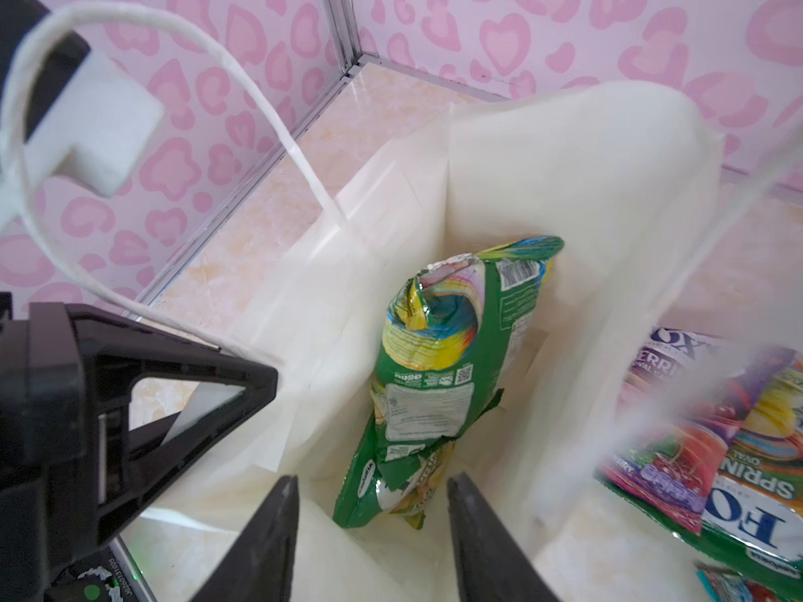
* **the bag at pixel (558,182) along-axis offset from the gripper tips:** 12.8 cm
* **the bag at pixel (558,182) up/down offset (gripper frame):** 6.1 cm up
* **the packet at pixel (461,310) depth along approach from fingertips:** 10.7 cm
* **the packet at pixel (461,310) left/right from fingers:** 5.1 cm to the right
